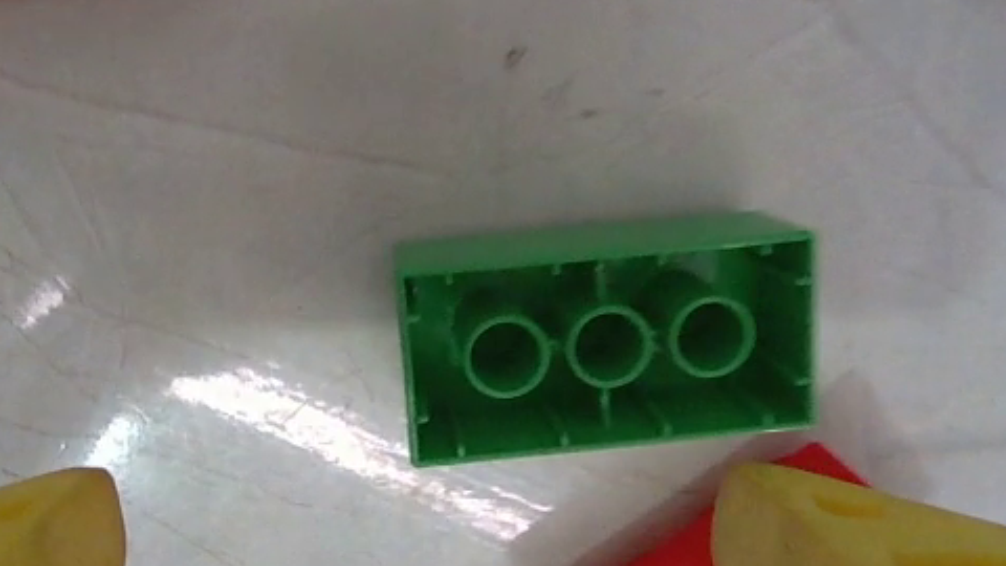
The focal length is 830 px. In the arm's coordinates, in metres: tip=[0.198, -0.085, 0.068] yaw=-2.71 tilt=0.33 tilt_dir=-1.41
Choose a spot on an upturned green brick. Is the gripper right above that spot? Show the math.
Upturned green brick: pixel (604, 338)
Where the gripper would land: (392, 390)
Gap right in the picture ≈ 0.034 m
Gap up in the picture ≈ 0.007 m
Picture right, in the arm's axes = (cos(yaw), sin(yaw)) = (cos(-2.71), sin(-2.71)) = (-0.908, -0.418)
Picture up, in the arm's axes = (-sin(yaw), cos(yaw)) = (0.418, -0.908)
Move = gap right × picture right + gap up × picture up = 0.034 × (-0.908, -0.418) + 0.007 × (0.418, -0.908) = (-0.028, -0.021) m
Goal = tip + move = (0.198, -0.085) + (-0.028, -0.021) = (0.170, -0.106) m
Length of the move = √((-0.028)² + (-0.021)²) = 0.035 m
Lined up (within 0.02 m)? 0.035 ≥ 0.02, so no
